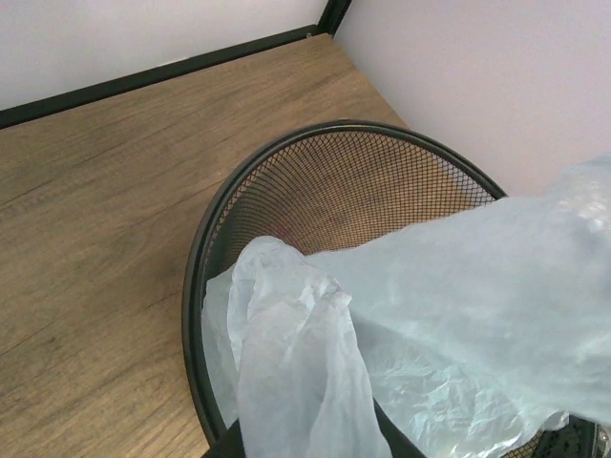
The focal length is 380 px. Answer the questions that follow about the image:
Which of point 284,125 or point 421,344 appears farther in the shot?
point 284,125

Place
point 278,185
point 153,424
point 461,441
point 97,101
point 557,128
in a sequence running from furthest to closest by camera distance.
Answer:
point 557,128 > point 97,101 > point 153,424 > point 278,185 > point 461,441

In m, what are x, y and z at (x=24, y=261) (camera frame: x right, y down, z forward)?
(-0.282, 0.029, 0.366)

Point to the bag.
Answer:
(305, 382)

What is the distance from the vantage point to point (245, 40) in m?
0.62

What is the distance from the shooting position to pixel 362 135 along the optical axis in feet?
0.79

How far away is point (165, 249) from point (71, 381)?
0.15 meters

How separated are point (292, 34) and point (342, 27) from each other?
0.12m

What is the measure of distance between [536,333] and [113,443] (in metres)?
0.36

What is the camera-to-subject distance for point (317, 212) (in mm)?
518

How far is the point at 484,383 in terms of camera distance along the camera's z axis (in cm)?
19.6

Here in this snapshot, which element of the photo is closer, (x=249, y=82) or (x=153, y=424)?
(x=153, y=424)

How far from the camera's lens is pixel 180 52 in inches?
21.56

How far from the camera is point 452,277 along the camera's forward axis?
199 mm

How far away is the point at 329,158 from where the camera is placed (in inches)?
9.60

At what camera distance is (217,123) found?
51.8cm

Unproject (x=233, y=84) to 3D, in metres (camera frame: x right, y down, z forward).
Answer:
(-0.114, -0.221, 0.557)

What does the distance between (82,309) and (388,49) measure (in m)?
0.64
